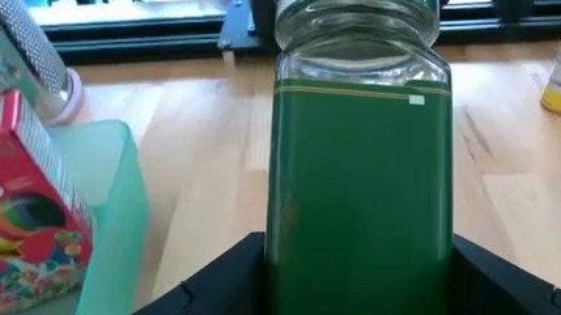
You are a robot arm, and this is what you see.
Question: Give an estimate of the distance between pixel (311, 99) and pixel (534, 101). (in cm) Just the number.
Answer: 37.7

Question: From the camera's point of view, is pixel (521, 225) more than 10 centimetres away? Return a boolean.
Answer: True

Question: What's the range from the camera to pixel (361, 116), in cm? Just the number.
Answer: 9.0

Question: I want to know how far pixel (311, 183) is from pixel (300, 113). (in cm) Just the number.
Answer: 1.5

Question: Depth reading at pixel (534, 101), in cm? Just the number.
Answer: 38.5

